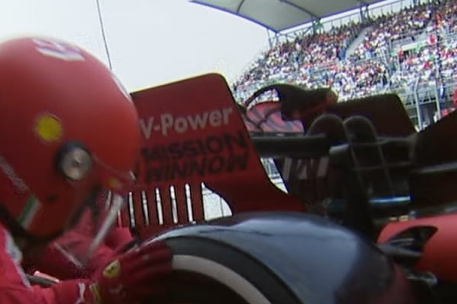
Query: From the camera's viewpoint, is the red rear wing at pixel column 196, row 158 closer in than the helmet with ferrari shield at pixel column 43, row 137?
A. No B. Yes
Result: A.
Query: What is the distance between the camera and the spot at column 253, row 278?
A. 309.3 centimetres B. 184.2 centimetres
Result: B.
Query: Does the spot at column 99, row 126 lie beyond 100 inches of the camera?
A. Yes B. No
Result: B.
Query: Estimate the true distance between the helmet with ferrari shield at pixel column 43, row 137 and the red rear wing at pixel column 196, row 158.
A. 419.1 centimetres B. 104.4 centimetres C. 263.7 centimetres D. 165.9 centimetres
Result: B.
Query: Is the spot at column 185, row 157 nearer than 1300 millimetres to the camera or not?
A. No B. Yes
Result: A.
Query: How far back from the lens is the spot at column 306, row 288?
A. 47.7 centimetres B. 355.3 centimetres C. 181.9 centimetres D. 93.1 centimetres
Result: C.
